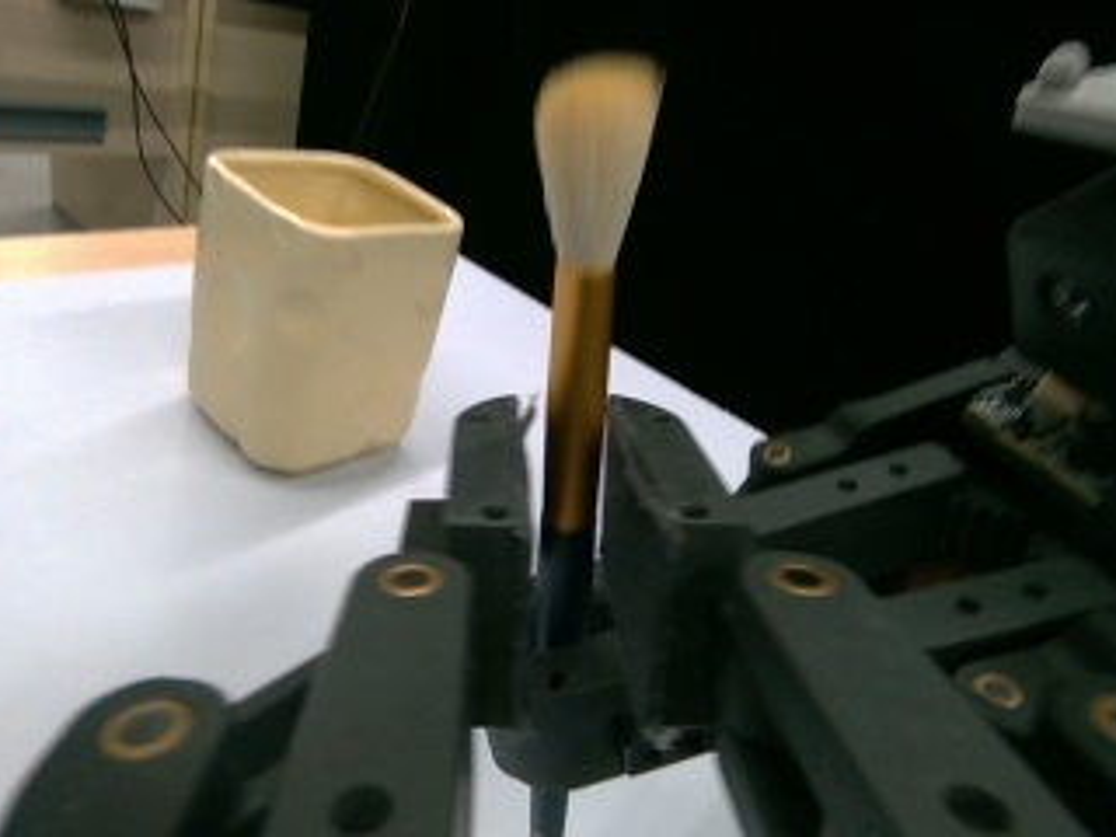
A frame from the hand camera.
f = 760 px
Q: What's the cup's width? In centimetres, please. Reply in plain English.
A: About 9.6 cm.
Q: depth of the cup
In centimetres, please. Reply in plain English.
A: 25.1 cm from the camera.
Q: So how long's the cup? In centimetres, please. Reply in plain English.
A: About 13.7 cm.
Q: How much distance separates the camera from the brush? In centimetres, please. Reply in plain English.
A: It's 9.2 cm away.
